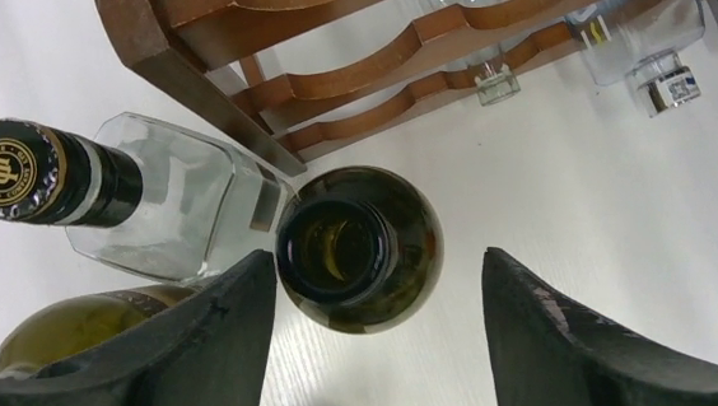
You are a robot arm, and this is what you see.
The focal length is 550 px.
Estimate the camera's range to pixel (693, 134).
about 41.1 cm
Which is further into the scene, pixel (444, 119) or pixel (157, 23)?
pixel (444, 119)
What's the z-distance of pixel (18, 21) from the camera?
about 45.6 cm
